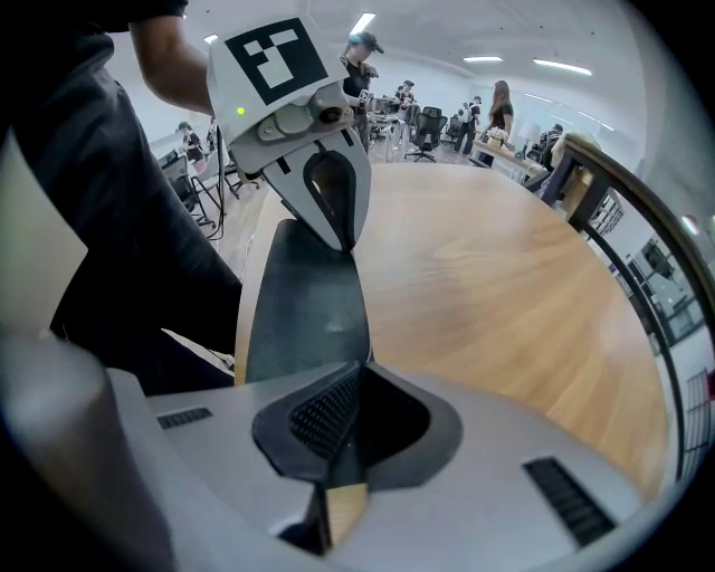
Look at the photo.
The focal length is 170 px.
Q1. What's the camera depth reading for point [409, 145]? Give it in cm.
A1. 269.6 centimetres.

Q2. distance camera point [294, 131]
Give it in cm.
A2. 9.0 centimetres.

Q3. How far back from the lens is point [364, 197]? Give it in cm.
A3. 15.2 centimetres.

Q4. Can you tell how far point [339, 232] is from the camera? Give it in cm.
A4. 15.1 centimetres.

Q5. Point [280, 191] or point [441, 207]: which one is nearer the camera?
A5. Point [280, 191].

Q6. Guess how far point [495, 196] is from the lens. Give it in cm.
A6. 31.8 centimetres.

Q7. Determine the distance from point [364, 197] to point [280, 191]. Give it in cm.
A7. 7.7 centimetres.

Q8. If you stretched a string from point [294, 131] straight to point [409, 145], how long would it be? Give it in cm.
A8. 375.6 centimetres.

